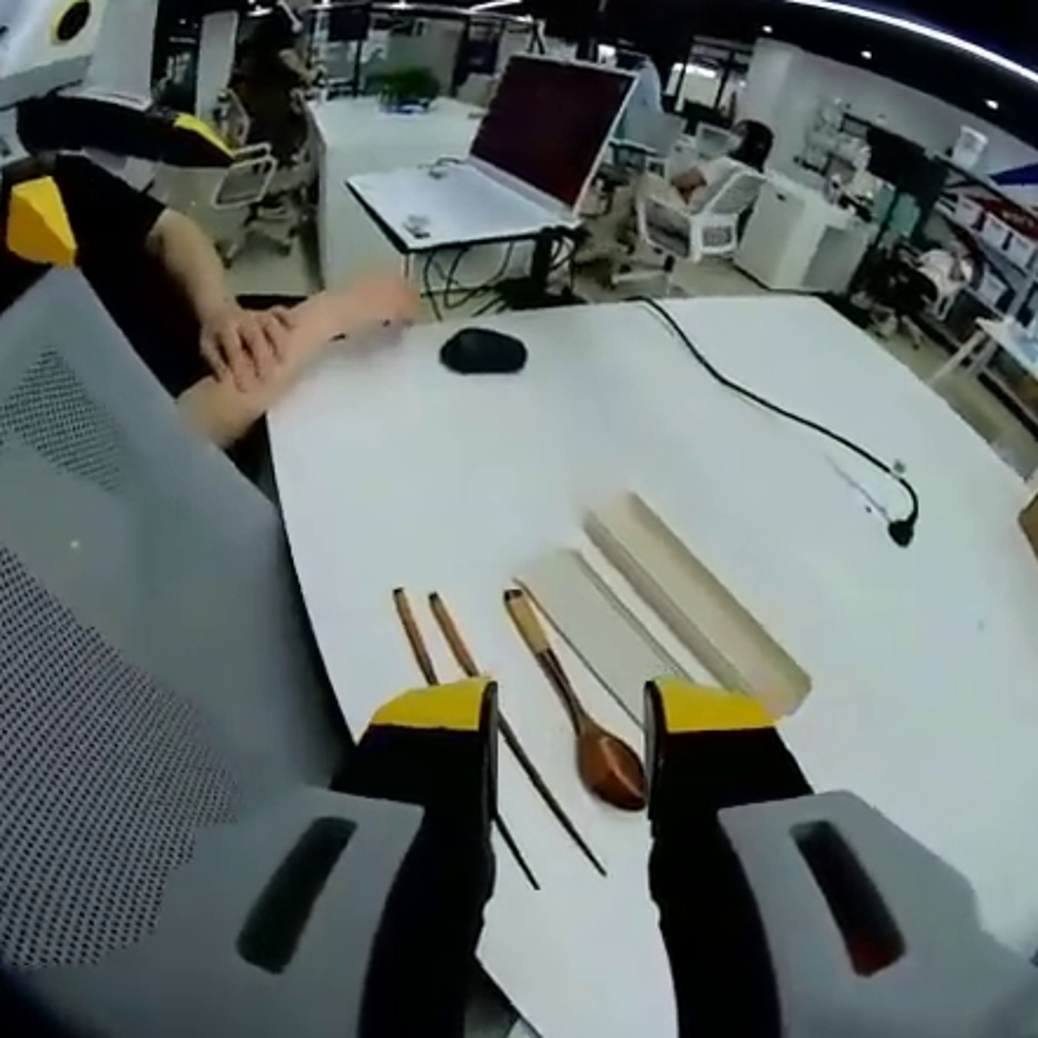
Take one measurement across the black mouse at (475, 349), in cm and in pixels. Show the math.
Physical size: about 9.7 cm
Endpoints: (442, 349), (524, 349)
Size in pixels = 524 - 442 = 82 px
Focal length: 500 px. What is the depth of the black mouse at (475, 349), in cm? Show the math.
Distance from the camera = focal length * physical size / size in pixels = 500 * 9.7 / 82 = 59.1 cm
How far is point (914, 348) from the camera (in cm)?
338.3
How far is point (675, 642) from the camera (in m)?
0.360
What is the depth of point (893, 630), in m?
0.401
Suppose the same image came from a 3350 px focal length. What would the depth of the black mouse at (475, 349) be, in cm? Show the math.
Distance from the camera = focal length * physical size / size in pixels = 3350 * 9.7 / 82 = 396.3 cm
